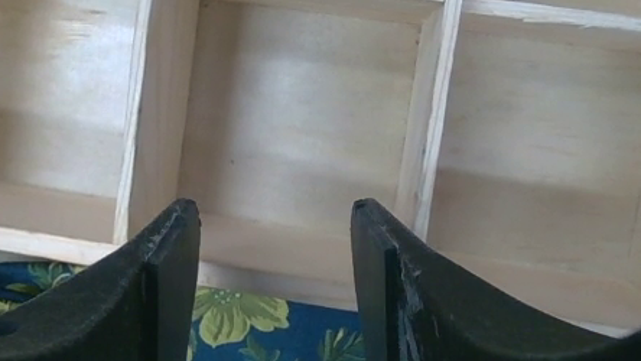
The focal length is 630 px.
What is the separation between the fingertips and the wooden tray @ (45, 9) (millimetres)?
roughly 118 mm
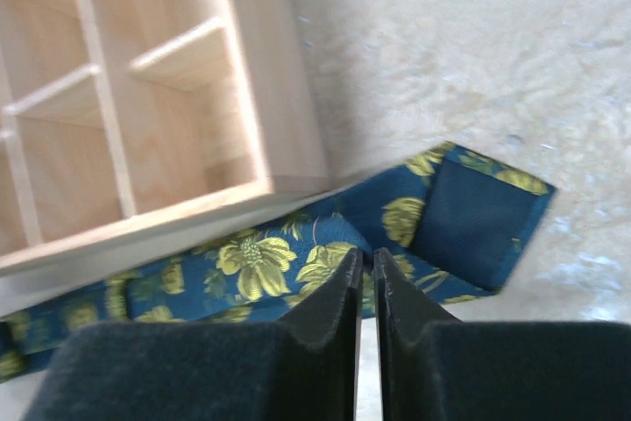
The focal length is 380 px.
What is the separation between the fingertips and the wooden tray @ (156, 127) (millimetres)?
roughly 136 mm
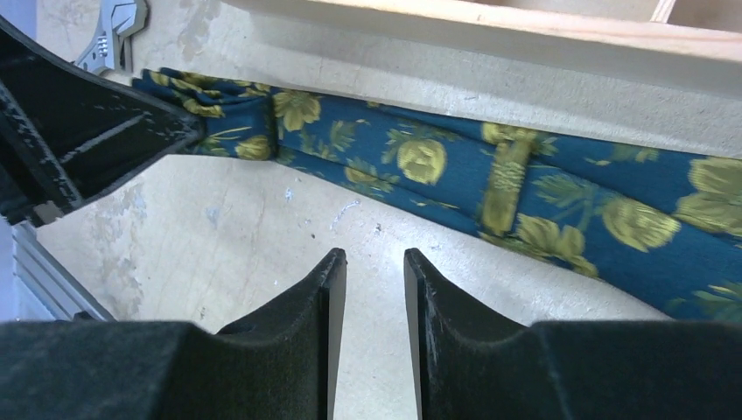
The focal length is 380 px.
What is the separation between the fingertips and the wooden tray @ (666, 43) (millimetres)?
roughly 112 mm
